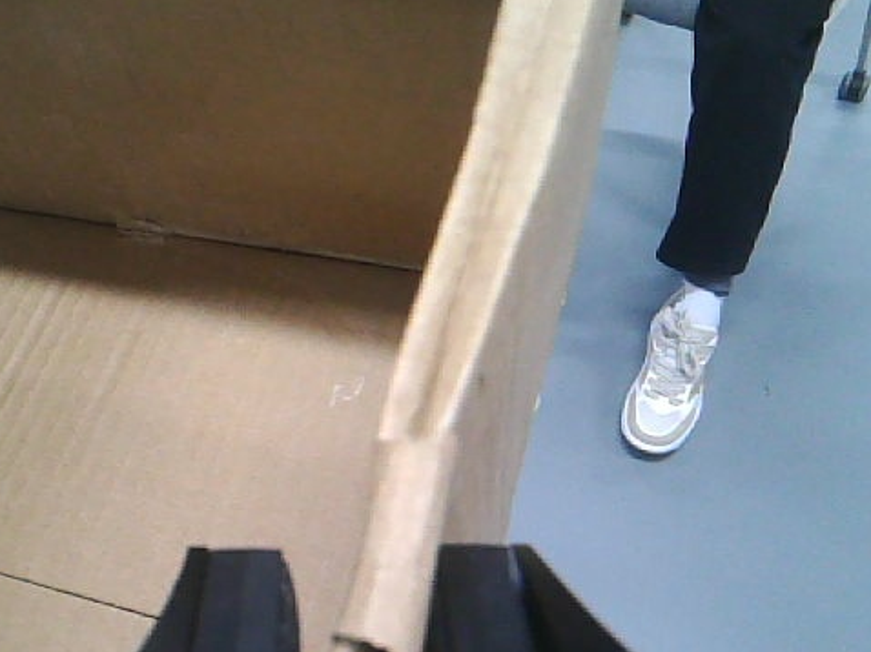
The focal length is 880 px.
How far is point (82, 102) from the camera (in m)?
0.32
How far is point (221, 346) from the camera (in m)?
0.34
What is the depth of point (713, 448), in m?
1.04
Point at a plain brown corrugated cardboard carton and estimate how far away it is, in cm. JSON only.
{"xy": [201, 270], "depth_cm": 35.3}
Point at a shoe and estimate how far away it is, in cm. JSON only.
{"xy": [664, 403], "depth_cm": 104.0}
